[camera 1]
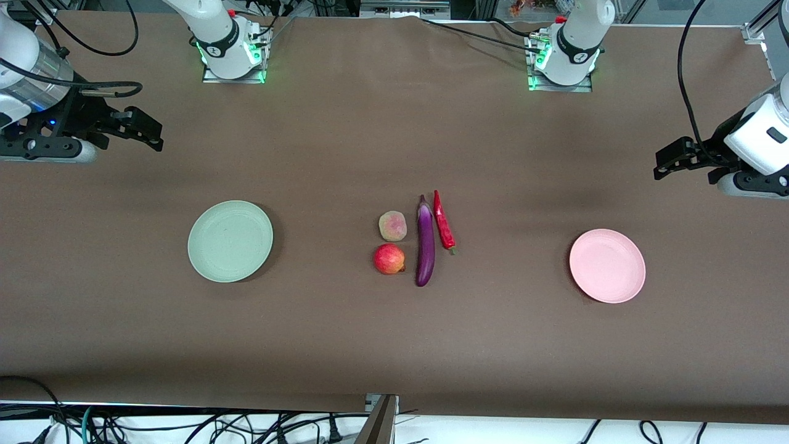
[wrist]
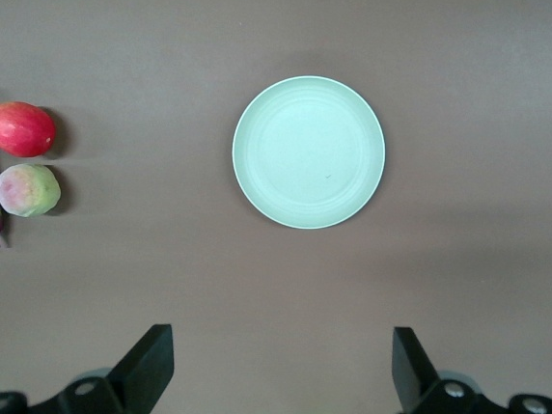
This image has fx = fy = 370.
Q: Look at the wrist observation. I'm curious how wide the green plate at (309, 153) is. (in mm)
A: 228 millimeters
